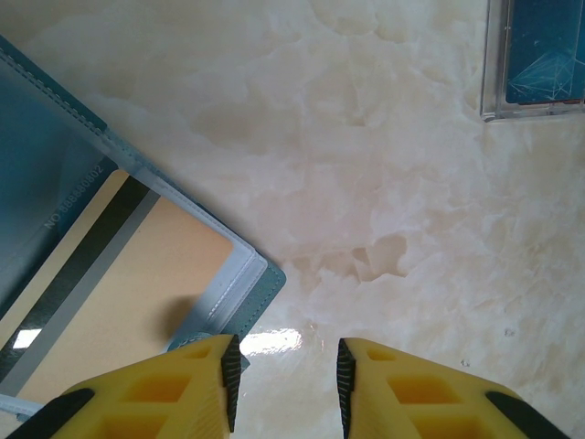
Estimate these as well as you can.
pixel column 223, row 111 z distance from camera: 14.9cm
the tan card near column 138, row 275 z distance from camera: 13.3cm
pixel column 263, row 323 z distance from camera: 17.8cm
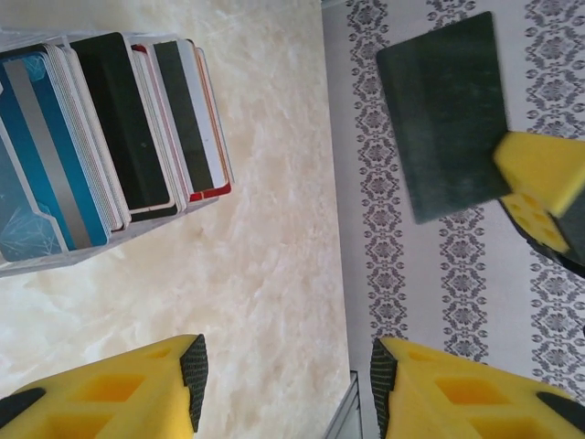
pixel column 277, row 269 z distance from camera: 44.6cm
pixel column 298, row 211 z distance from camera: 51.0cm
pixel column 58, row 155 z distance from camera: 15.9cm
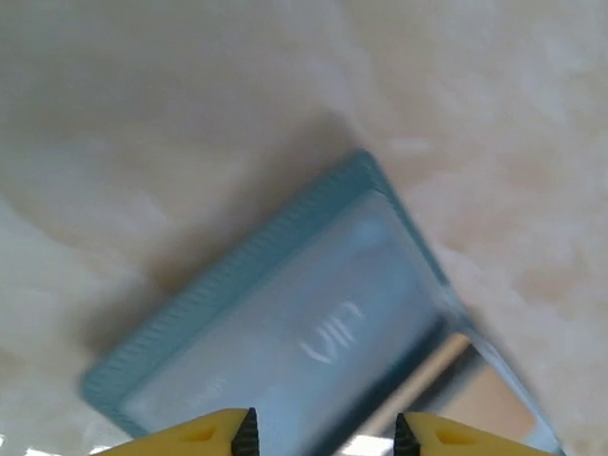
the card holder near column 293, row 324 z distance from camera: 15.0cm
pixel column 76, row 228 z distance from camera: 14.3cm
pixel column 469, row 387 z distance from camera: 16.7cm
